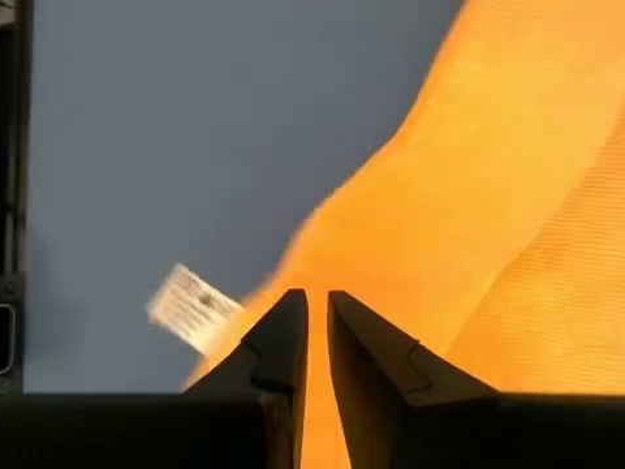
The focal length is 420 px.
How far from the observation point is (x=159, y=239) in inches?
10.39

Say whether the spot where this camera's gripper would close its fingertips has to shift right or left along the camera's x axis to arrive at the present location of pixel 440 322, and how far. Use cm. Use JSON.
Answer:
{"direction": "right", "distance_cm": 5.3}

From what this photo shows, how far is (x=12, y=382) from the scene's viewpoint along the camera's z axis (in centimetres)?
26.2

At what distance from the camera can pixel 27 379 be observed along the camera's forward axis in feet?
0.895

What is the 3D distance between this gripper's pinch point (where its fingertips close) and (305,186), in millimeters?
136

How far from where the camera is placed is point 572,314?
0.583ft

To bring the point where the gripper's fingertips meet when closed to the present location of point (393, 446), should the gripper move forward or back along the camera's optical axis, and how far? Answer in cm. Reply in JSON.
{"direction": "back", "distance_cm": 4.3}

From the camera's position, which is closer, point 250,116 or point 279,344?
point 279,344

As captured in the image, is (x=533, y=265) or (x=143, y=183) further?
(x=143, y=183)

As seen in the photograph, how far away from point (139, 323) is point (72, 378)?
0.065 meters

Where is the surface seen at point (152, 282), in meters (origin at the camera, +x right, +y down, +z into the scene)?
(-0.102, 0.030, 0.261)

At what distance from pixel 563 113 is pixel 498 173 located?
33 mm

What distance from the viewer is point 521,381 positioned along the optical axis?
0.589 ft

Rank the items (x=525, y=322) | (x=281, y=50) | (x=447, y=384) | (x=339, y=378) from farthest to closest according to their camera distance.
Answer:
(x=281, y=50), (x=525, y=322), (x=339, y=378), (x=447, y=384)

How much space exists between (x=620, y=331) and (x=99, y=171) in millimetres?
297

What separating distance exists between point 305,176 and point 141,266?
0.123 metres

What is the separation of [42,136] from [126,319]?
0.153 m

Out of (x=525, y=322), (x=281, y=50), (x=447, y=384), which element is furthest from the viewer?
(x=281, y=50)

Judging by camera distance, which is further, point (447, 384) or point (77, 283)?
point (77, 283)

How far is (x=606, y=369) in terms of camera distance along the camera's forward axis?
0.564 feet

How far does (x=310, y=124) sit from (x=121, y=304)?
16.6 cm

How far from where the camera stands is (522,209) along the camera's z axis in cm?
18.2

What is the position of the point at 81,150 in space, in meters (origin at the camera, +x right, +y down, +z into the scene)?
(-0.163, -0.059, 0.283)

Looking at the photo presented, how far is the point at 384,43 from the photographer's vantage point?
232mm

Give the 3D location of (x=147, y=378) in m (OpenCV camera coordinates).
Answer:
(-0.102, 0.089, 0.252)

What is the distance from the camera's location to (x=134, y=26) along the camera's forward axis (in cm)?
27.9

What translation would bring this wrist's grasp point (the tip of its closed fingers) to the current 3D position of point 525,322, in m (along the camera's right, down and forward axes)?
(0.087, 0.017, 0.073)
